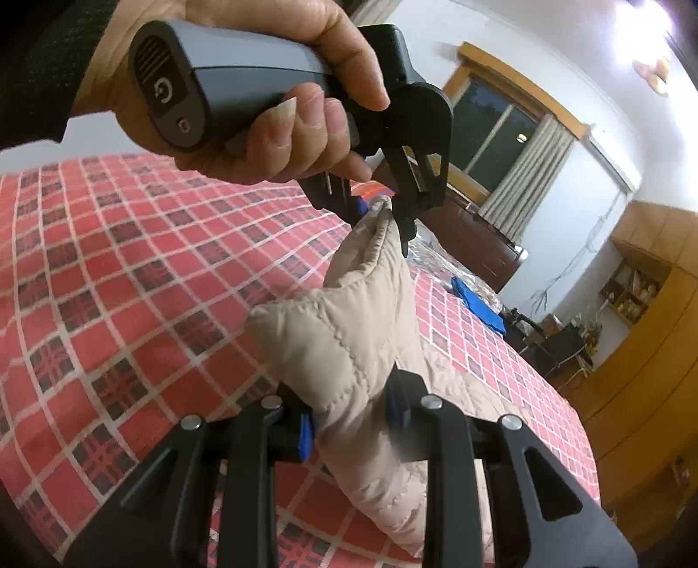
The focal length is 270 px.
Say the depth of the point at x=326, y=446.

About 0.09m.

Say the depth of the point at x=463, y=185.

About 2.43m.

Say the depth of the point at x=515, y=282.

About 2.48m.

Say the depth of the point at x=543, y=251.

About 2.27m.

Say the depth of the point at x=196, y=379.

About 0.18m.

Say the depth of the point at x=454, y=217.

About 2.47m.

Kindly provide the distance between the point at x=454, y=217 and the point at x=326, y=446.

About 2.72m.

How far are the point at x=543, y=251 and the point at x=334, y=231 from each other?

About 2.70m.

